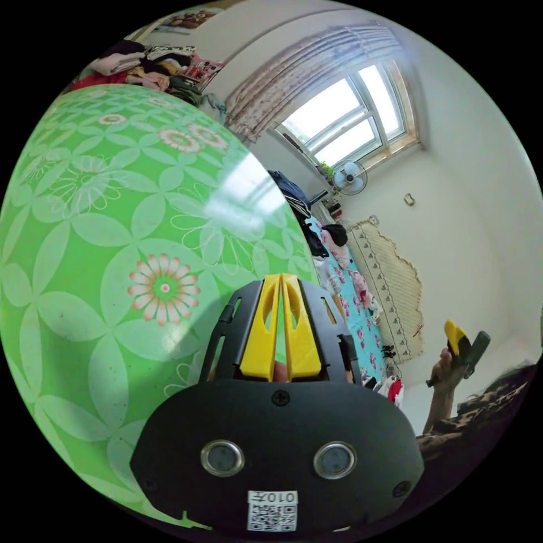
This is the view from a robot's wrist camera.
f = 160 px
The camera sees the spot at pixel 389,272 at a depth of 2.08 m.
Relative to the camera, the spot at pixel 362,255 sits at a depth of 2.40 m.
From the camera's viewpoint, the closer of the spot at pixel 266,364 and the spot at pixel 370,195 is the spot at pixel 266,364.
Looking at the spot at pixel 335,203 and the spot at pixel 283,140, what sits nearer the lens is the spot at pixel 283,140.
